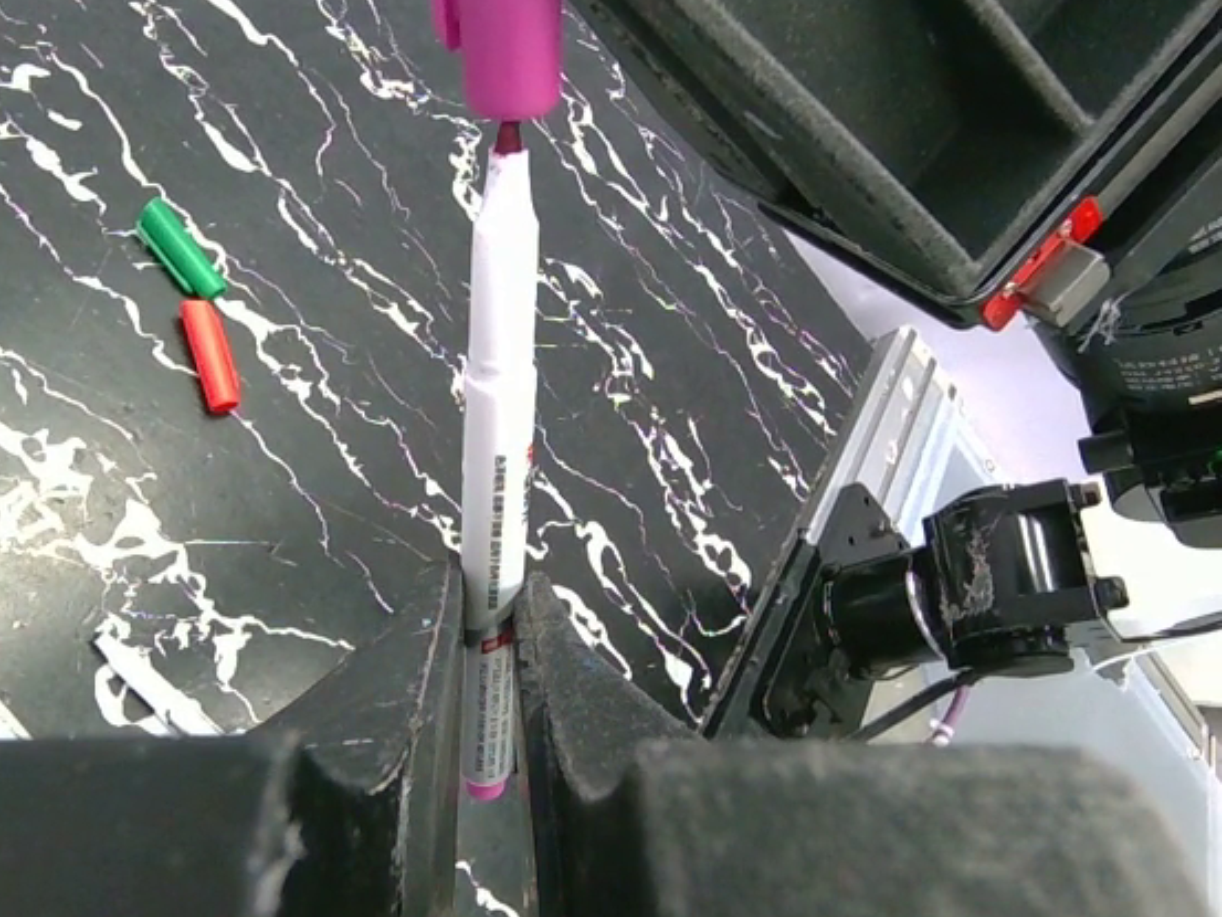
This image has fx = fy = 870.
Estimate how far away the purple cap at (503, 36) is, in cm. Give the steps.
Actual size ≈ 1.3 cm
Endpoints: (438, 36), (560, 36)
Size in the image = 560 − 438 = 122 px
Distance = focal length × actual size / size in the image = 870 × 1.3 / 122 = 9.3 cm
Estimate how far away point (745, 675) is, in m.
0.447
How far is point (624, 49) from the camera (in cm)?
11.7
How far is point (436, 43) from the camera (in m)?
0.466
